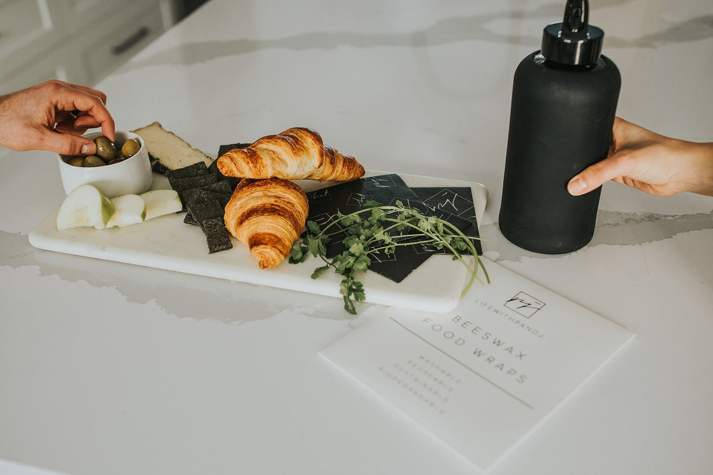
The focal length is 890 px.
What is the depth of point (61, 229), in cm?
77.0
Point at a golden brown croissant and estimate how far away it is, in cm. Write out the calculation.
Position in the image: (290, 159)
Opposite edges: (219, 157), (363, 167)
Span in pixels = sqrt((363 - 219)^2 + (167 - 157)^2) = 144 px
Actual span: about 12.3 cm
Depth = focal length * actual span / span in pixels = 890 * 12.3 / 144 = 76.0 cm
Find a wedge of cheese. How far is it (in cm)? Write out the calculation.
Position in the image: (169, 149)
Opposite edges: (133, 132), (206, 166)
Span in pixels = sqrt((206 - 133)^2 + (166 - 132)^2) = 81 px
Actual span: about 8.0 cm
Depth = focal length * actual span / span in pixels = 890 * 8.0 / 81 = 87.9 cm
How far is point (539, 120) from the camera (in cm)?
68.8
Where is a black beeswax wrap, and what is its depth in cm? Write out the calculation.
Position in the image: (384, 195)
Opposite edges: (309, 192), (436, 249)
Span in pixels = sqrt((436 - 309)^2 + (249 - 192)^2) = 139 px
Actual span: about 12.6 cm
Depth = focal length * actual span / span in pixels = 890 * 12.6 / 139 = 80.7 cm
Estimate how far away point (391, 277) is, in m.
0.711
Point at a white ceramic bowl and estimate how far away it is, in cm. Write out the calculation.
Position in the image: (113, 173)
Opposite edges: (60, 176), (150, 166)
Span in pixels = sqrt((150 - 60)^2 + (176 - 166)^2) = 91 px
Actual span: about 8.0 cm
Depth = focal length * actual span / span in pixels = 890 * 8.0 / 91 = 78.2 cm
